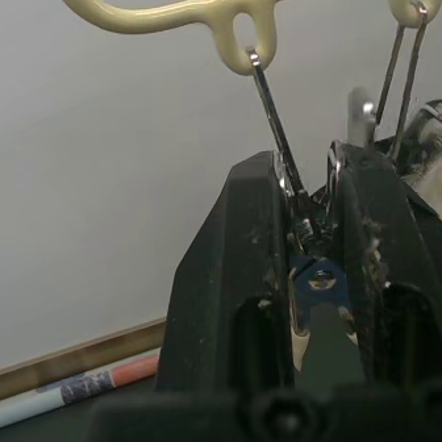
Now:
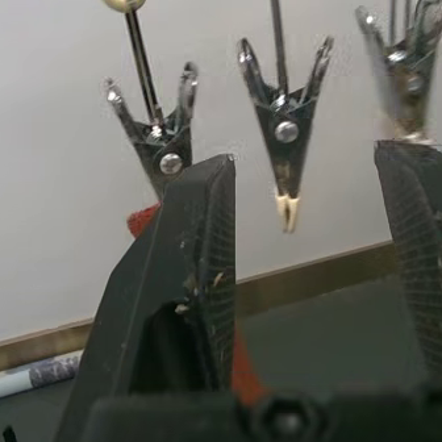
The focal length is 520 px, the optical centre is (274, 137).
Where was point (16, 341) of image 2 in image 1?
[44, 359]
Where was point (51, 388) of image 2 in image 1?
[83, 404]
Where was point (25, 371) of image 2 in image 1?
[57, 388]
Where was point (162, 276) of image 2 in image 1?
on the gripper
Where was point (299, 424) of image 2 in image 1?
on the gripper
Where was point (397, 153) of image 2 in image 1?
on the gripper
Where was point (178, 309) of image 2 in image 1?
on the gripper
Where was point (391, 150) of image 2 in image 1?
on the gripper
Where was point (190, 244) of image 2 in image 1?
on the gripper
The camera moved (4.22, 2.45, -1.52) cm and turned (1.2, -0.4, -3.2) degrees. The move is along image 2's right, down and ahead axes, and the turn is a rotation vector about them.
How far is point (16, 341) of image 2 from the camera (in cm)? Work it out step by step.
Same point in image 1: (44, 359)
Lens distortion: too large to triangulate
Depth ≈ 94.8 cm
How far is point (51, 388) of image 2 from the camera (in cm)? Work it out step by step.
Same point in image 1: (83, 404)
Lens distortion: too large to triangulate
Depth ≈ 94.6 cm
